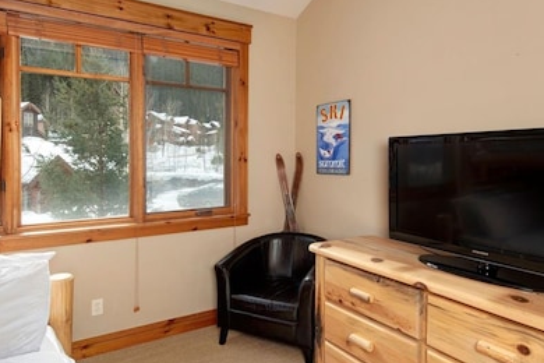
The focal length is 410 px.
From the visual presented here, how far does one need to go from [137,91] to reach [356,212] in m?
1.77

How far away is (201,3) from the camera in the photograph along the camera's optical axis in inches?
125

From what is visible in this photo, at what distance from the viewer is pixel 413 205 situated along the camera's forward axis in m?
2.29

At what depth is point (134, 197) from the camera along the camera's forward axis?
115 inches

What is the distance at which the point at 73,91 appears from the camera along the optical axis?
2.74 m

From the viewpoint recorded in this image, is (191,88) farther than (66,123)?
Yes

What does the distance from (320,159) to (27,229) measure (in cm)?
212

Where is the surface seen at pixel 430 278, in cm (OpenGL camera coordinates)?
(69, -43, -177)

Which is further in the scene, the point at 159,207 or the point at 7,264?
the point at 159,207

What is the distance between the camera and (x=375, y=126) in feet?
9.43

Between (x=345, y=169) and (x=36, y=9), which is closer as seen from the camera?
(x=36, y=9)

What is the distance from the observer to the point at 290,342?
258 cm

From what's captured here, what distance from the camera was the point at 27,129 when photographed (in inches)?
101

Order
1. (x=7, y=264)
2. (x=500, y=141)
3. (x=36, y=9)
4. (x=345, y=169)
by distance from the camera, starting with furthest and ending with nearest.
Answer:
(x=345, y=169) → (x=36, y=9) → (x=500, y=141) → (x=7, y=264)

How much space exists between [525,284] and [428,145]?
0.83 metres

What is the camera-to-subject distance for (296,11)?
11.8 ft

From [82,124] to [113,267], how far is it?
977mm

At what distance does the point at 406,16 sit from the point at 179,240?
2155 mm

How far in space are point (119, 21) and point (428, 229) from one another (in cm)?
235

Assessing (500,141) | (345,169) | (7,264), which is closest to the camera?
(7,264)

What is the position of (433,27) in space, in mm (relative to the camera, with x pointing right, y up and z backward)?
(938, 886, -2530)

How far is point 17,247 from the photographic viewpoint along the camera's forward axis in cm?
243

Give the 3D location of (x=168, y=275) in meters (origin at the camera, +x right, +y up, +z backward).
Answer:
(-0.78, -0.71, -3.02)
